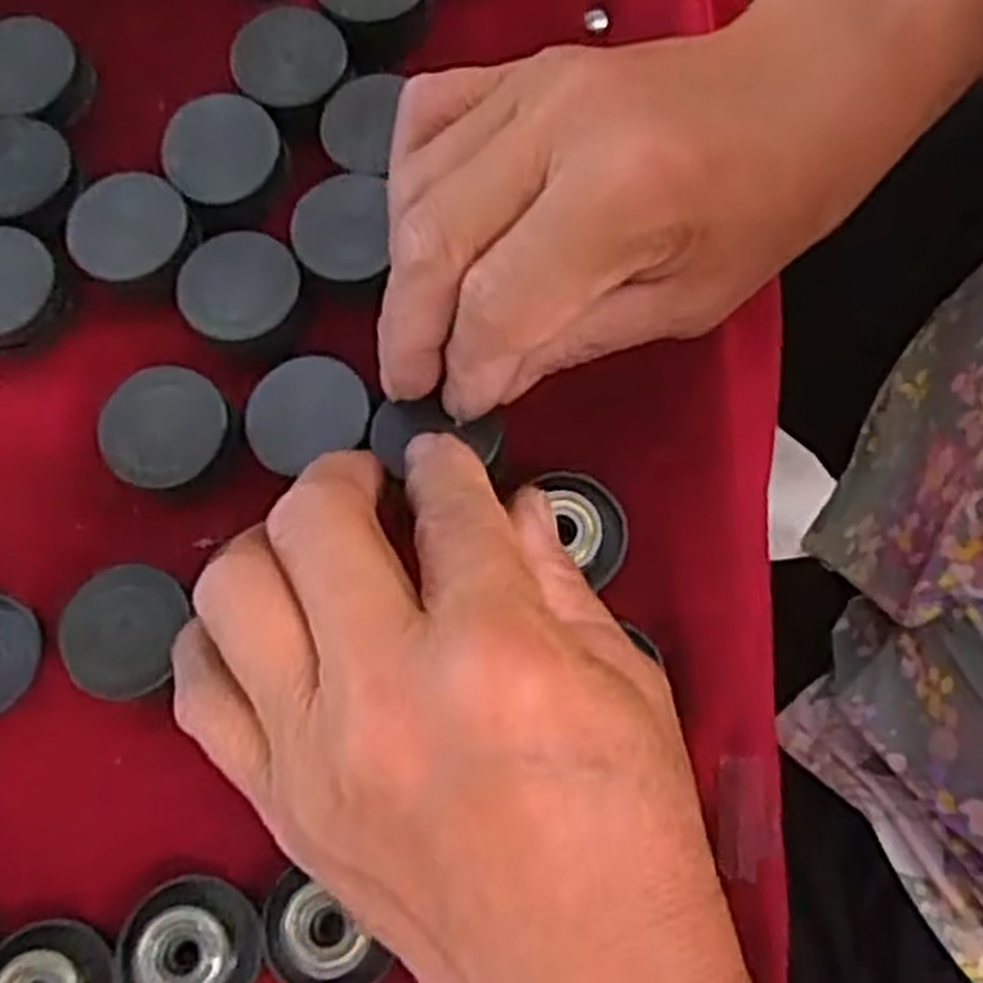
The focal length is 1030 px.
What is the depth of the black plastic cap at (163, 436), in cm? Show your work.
Edges: (95, 429), (231, 429)
Physical size ~ 3.6 cm
Size in pixels = 231 - 95 = 136 px
Depth = focal length * physical size / size in pixels = 1030 * 3.6 / 136 = 27.3 cm
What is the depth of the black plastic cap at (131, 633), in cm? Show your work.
Edges: (122, 564), (122, 703)
Physical size ~ 3.5 cm
Size in pixels = 703 - 564 = 139 px
Depth = focal length * physical size / size in pixels = 1030 * 3.5 / 139 = 25.9 cm
